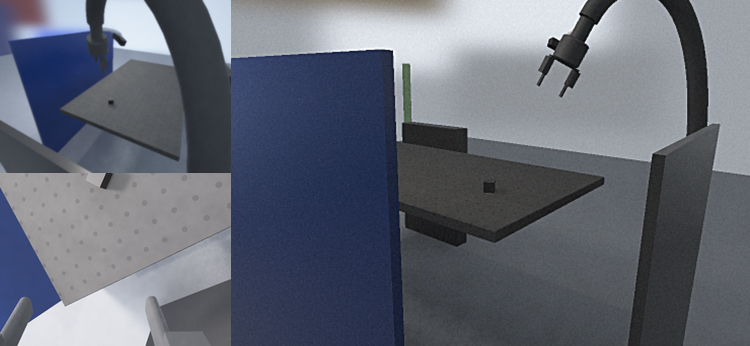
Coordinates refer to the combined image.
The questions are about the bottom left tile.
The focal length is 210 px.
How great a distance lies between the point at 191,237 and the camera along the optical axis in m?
0.39

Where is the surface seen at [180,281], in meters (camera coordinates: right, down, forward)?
(0.334, 0.115, 1.091)

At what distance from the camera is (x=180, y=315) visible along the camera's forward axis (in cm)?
90.6

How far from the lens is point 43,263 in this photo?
1.653 feet

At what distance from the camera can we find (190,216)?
379 mm

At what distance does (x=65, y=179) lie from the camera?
0.44 metres

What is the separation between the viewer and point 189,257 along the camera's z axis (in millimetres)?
1052

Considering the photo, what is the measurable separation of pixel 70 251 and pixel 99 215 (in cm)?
10.9

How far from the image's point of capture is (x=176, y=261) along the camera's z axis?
1077 mm

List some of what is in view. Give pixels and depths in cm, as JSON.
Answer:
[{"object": "cube", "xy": [99, 176], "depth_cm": 38.5}]

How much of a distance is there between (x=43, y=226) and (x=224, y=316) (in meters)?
0.65

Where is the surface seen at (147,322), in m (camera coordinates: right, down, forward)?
(0.178, 0.359, 1.194)

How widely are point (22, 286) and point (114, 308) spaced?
61.8 cm

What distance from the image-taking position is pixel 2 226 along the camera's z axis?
0.81m
